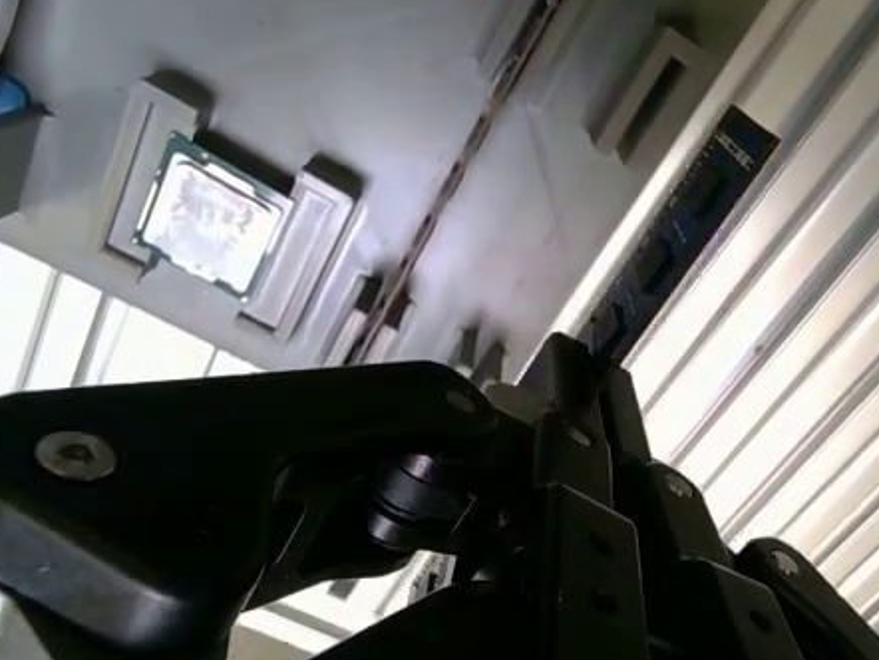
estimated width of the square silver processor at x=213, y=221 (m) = 0.036
